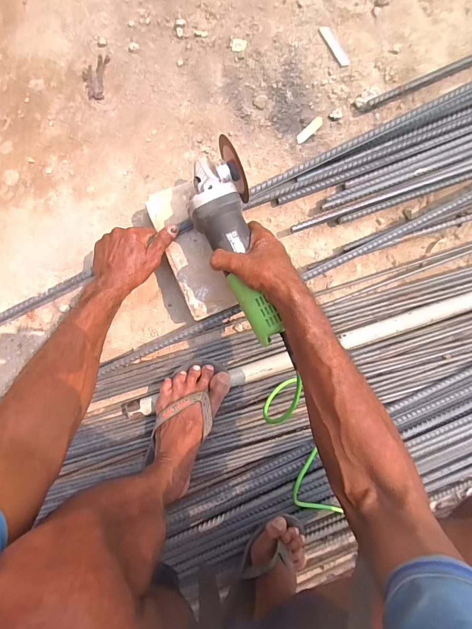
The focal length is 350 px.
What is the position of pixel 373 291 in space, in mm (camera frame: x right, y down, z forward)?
(256, -43, 648)

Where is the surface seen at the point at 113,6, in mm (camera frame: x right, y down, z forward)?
(-211, -534, 604)

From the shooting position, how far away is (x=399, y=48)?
593 millimetres

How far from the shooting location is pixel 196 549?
2.094 ft

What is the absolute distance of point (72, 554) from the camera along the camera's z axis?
0.201 metres

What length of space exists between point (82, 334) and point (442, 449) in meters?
0.658

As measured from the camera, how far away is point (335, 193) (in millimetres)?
638

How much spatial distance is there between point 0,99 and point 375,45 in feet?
2.164

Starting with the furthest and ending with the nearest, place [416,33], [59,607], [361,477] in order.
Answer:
[416,33], [361,477], [59,607]

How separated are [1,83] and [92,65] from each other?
0.542 ft

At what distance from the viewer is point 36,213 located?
61.8cm

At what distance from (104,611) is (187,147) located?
0.626m

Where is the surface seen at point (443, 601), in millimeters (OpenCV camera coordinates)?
(130, 180, 219)

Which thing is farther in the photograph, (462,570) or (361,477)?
(361,477)

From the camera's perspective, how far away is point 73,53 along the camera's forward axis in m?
0.614

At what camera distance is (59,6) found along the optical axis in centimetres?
60.7

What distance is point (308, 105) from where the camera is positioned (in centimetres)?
61.4

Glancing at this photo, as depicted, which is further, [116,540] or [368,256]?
[368,256]

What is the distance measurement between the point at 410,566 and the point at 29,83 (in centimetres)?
84.8

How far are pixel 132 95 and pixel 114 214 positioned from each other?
21.0 centimetres

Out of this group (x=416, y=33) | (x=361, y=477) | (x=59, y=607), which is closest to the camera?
(x=59, y=607)

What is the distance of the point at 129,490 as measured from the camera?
0.344m

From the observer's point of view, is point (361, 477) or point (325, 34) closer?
point (361, 477)
